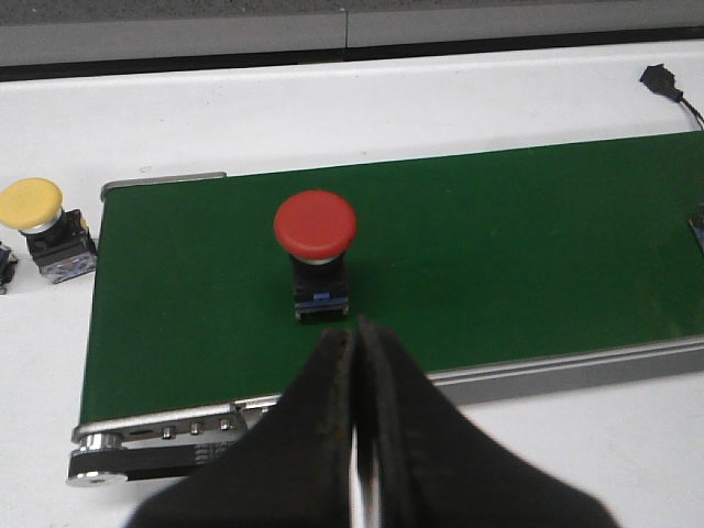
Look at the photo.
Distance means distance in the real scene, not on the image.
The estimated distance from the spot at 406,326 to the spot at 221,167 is 0.226 m.
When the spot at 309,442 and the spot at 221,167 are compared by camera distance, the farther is the spot at 221,167.
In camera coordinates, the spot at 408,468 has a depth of 0.067 m.
